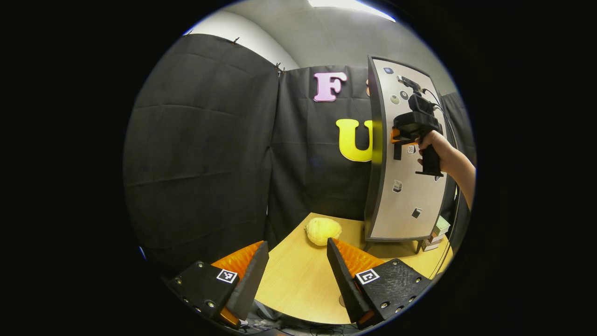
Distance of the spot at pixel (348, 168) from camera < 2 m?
yes

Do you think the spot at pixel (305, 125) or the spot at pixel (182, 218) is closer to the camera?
the spot at pixel (182, 218)

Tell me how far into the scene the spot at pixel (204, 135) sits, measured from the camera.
approximately 0.700 m

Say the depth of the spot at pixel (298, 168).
approximately 1.135 m

